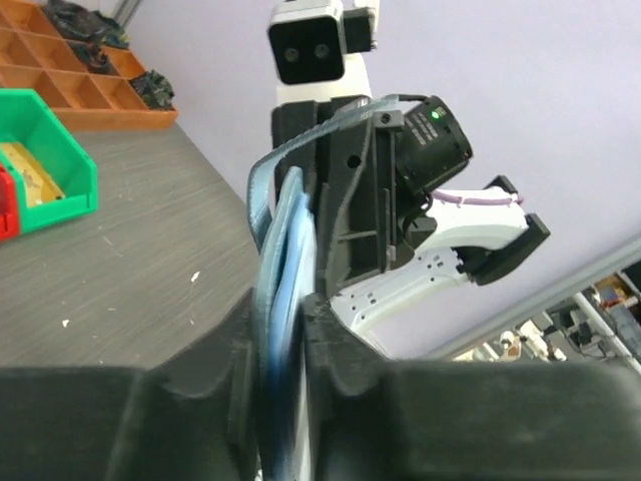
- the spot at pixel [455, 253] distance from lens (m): 0.59
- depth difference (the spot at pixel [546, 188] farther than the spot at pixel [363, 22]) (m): 0.55
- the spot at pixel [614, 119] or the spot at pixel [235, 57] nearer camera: spot at pixel [614, 119]
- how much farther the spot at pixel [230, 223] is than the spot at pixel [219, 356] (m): 0.78
